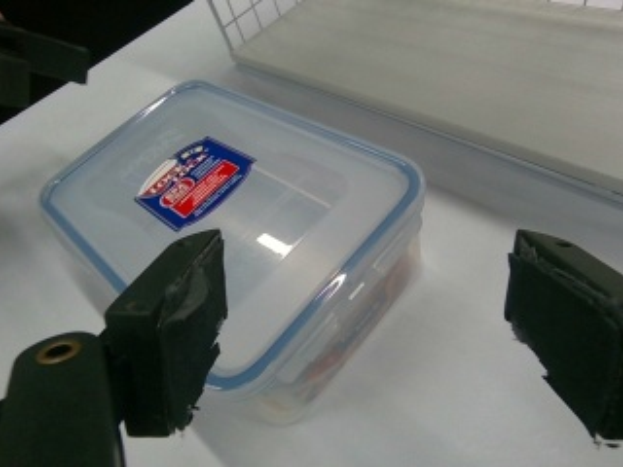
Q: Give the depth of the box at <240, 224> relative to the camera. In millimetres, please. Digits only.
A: 184
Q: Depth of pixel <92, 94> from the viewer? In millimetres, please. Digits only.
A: 452
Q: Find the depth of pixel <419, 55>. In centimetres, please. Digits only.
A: 32
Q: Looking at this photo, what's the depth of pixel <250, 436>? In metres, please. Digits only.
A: 0.20
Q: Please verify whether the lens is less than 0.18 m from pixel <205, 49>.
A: no
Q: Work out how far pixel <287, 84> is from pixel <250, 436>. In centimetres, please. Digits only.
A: 28
